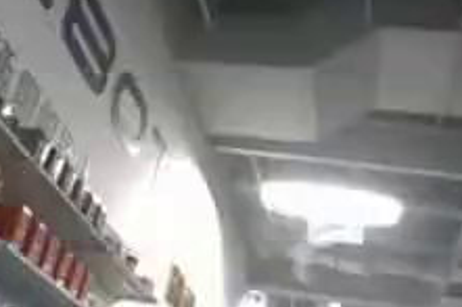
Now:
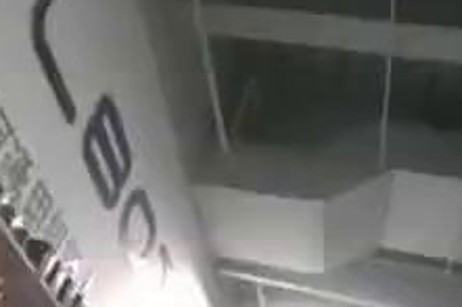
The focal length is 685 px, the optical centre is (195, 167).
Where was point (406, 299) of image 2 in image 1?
[400, 157]
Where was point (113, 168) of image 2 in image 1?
[98, 52]
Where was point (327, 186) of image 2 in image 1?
[314, 52]
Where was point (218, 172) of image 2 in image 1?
[204, 47]
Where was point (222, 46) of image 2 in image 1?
out of view
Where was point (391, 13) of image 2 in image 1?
out of view
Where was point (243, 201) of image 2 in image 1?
[232, 75]
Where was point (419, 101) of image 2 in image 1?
out of view
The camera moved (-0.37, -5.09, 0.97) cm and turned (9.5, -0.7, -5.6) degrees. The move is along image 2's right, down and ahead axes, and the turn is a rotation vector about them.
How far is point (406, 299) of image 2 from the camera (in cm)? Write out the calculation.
Match in image 1: (400, 157)
Lens distortion: small
Corrected for the turn = (400, 157) rotated by (-9.5, 0.7, 5.6) degrees = (406, 292)
Shift in y = 292 - 299 = -7 px, too small to triangulate
Estimated depth ~ 558.4 cm
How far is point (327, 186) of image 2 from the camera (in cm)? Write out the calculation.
Match in image 1: (314, 52)
Lens distortion: small
Corrected for the turn = (314, 52) rotated by (-9.5, 0.7, 5.6) degrees = (326, 179)
Shift in y = 179 - 186 = -7 px, too small to triangulate
Estimated depth ~ 454.1 cm
